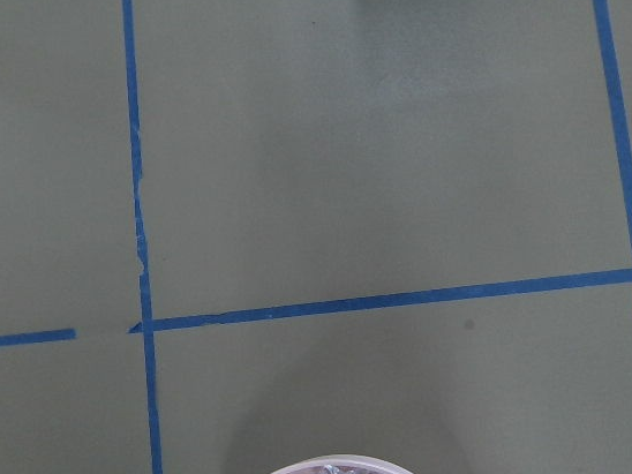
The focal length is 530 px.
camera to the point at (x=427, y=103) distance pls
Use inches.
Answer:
about 17.3 in
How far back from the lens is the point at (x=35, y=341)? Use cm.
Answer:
about 50.1 cm
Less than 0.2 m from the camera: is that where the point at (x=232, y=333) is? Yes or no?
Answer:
no
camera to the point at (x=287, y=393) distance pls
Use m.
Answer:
about 0.442 m
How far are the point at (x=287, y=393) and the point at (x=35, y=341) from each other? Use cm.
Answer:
about 24.7 cm
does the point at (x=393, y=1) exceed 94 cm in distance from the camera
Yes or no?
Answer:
no
